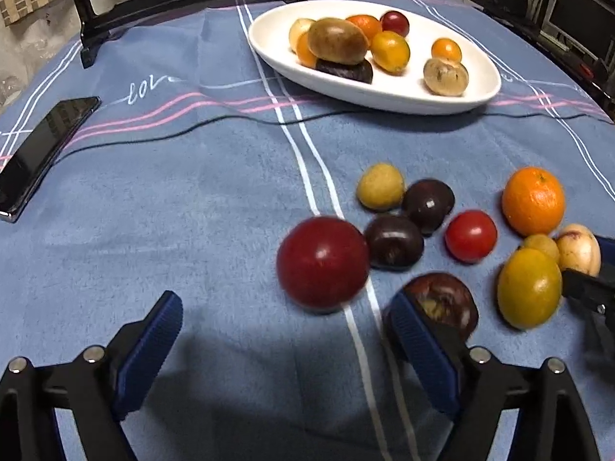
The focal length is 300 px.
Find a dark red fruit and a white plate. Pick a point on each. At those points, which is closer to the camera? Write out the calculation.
Dark red fruit: pixel (322, 264), depth ~ 11.2 cm
White plate: pixel (403, 93), depth ~ 17.5 cm
Depths: 11.2 < 17.5
Answer: dark red fruit
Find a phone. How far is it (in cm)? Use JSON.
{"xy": [41, 154], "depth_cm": 20.2}
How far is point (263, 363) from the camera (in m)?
0.119
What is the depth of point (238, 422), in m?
0.103
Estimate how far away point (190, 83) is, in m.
0.241
